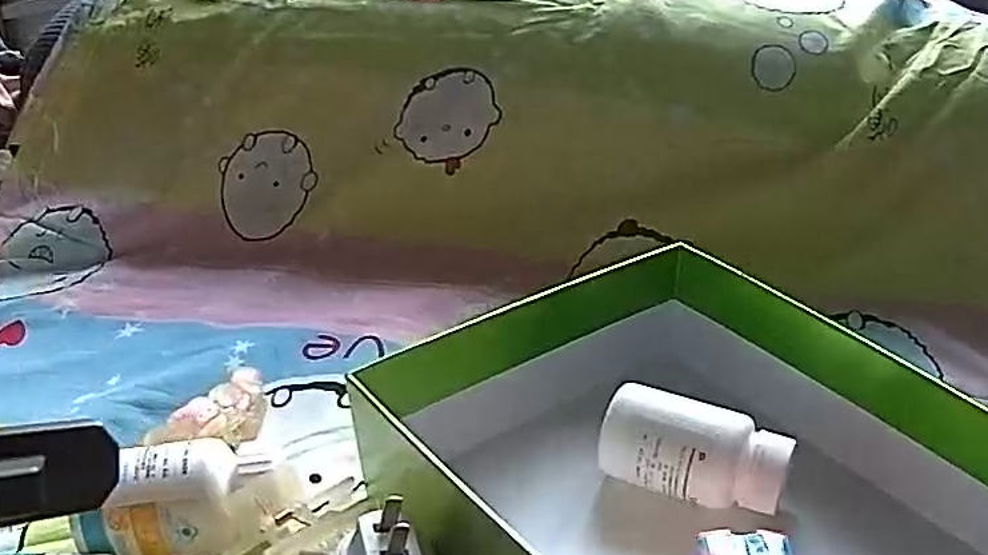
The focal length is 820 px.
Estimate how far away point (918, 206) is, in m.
0.518
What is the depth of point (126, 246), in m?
0.529
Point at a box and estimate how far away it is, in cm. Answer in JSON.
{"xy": [926, 516], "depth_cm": 37.6}
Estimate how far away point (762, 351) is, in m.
0.421
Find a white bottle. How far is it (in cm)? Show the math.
Location: (674, 444)
Edge pixels: (603, 424), (785, 478)
Size in the image = sqrt((785 - 603)^2 + (478 - 424)^2) = 190 px
True size ≈ 8.4 cm
Distance = focal length * true size / size in the image = 820 * 8.4 / 190 = 36.3 cm
